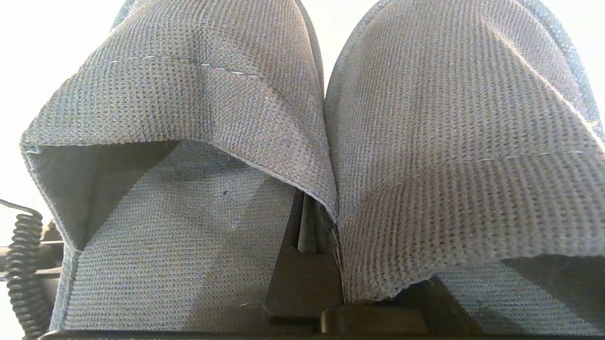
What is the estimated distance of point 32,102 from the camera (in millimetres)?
470

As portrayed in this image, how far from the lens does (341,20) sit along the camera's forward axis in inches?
17.23

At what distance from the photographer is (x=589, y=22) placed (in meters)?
0.430

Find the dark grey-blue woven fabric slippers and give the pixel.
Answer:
(425,142)
